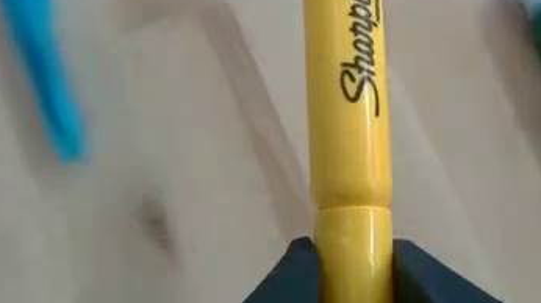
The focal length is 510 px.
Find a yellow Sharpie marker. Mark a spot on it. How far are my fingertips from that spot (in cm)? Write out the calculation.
Where the fingertips would meet: pixel (363, 266), depth ≈ 10.9 cm
Yellow Sharpie marker: pixel (346, 75), depth ≈ 10.4 cm
Forward = object depth - fingertip depth = 10.4 - 10.9 = -0.5 cm
Right of the fingertips ≈ -0.4 cm
Down from the fingertips ≈ -4.0 cm
Distance = sqrt(forward^2 + right^2 + down^2) = sqrt((-0.5)^2 + (-0.4)^2 + (-4.0)^2) = 4.1 cm
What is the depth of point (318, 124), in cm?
10.5
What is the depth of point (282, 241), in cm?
15.9
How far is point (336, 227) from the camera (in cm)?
10.0
